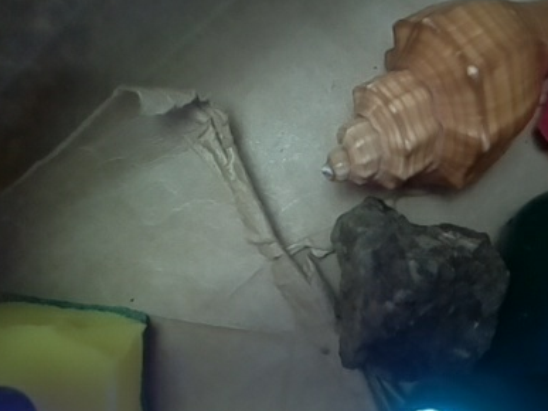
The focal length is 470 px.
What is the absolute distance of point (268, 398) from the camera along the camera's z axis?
112mm

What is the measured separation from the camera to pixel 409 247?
8.3cm

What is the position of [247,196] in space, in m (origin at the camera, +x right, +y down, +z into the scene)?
(-0.006, -0.002, 0.110)

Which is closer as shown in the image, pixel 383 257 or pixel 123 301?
pixel 383 257

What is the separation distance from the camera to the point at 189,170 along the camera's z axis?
110 millimetres

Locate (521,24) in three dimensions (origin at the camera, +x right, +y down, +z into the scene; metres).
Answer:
(0.045, -0.033, 0.091)

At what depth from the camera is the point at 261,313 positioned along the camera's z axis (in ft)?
0.367

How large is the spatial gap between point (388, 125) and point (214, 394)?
0.075 m

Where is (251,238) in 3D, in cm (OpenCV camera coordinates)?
(-0.5, 0.8, 11.0)

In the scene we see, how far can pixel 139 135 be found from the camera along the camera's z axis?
0.106m

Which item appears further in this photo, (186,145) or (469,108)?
(186,145)

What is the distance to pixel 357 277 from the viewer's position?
9.4 cm

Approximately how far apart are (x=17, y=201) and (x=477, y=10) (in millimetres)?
109

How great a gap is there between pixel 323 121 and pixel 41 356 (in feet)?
0.271

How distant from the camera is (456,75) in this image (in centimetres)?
8.7

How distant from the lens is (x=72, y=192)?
0.111 meters

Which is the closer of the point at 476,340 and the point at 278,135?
the point at 476,340

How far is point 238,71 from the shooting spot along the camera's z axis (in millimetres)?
116

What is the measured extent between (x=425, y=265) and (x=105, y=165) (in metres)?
0.074

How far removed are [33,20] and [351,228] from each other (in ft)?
0.283
